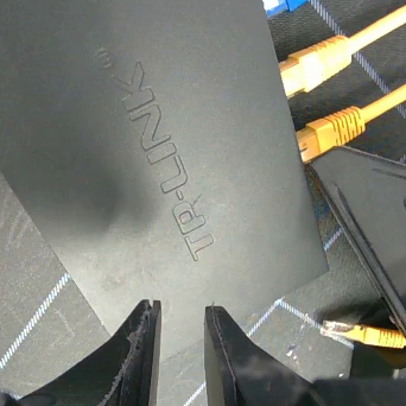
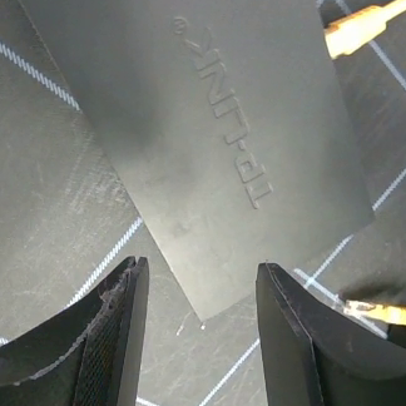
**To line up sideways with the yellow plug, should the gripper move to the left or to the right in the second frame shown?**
right

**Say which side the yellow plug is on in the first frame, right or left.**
right

